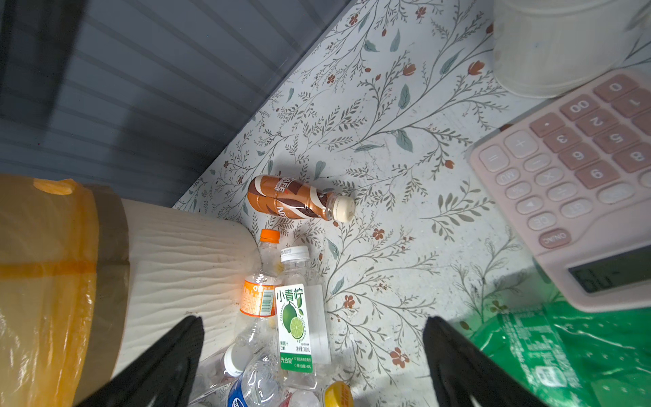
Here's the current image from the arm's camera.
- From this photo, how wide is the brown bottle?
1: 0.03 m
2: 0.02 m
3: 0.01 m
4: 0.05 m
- 4
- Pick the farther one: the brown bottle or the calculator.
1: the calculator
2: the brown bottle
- 2
